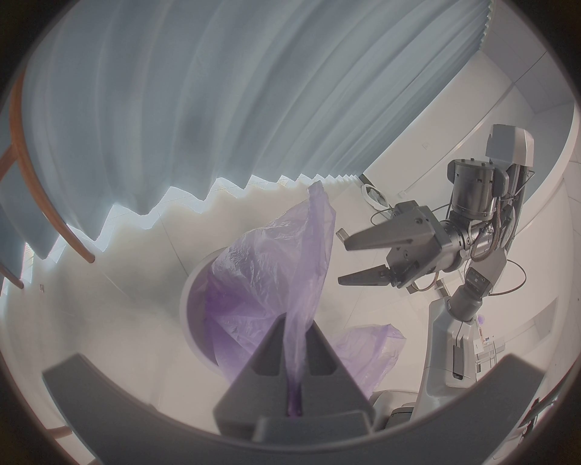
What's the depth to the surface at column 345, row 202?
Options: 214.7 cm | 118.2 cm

118.2 cm

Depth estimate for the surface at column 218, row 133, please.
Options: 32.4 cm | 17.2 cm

32.4 cm

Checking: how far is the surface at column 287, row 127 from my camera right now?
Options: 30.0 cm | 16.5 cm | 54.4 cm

54.4 cm

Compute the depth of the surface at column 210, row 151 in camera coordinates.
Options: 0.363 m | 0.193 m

0.363 m

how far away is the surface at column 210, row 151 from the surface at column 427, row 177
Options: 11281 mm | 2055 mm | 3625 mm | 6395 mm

2055 mm

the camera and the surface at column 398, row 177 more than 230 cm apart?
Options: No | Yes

No

